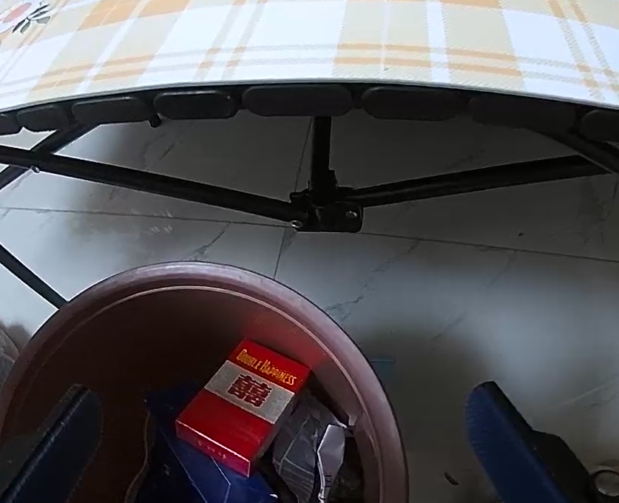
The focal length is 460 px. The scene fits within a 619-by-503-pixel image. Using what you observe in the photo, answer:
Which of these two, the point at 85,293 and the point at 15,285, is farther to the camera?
the point at 15,285

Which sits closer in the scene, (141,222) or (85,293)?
(85,293)

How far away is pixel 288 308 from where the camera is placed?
0.248 m

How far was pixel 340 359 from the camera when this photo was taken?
0.231m

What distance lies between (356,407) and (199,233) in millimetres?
518

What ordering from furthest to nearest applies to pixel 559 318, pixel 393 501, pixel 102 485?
1. pixel 559 318
2. pixel 102 485
3. pixel 393 501

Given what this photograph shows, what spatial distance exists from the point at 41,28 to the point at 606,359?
677mm

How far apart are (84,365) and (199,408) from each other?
0.090m

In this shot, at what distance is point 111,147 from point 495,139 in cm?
71.2

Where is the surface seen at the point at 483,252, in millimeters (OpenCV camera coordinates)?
(247, 1, 617)

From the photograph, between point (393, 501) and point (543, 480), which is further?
point (393, 501)

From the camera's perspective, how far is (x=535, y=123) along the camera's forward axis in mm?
104

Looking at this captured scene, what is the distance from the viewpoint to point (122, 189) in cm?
77.0

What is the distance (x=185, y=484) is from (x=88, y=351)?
0.426 ft

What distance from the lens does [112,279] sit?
0.274 meters

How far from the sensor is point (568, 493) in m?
0.063

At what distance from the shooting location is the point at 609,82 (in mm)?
99

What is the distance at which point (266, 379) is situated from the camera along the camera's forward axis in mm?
302

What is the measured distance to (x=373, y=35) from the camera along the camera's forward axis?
0.116 meters

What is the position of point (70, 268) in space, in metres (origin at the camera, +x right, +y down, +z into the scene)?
(-0.405, 0.028, 0.700)

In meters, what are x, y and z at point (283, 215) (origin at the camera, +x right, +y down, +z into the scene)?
(-0.018, -0.025, 0.314)

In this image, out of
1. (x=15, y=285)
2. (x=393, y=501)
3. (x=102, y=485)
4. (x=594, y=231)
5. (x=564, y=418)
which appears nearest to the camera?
(x=393, y=501)

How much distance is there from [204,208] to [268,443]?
1.666ft
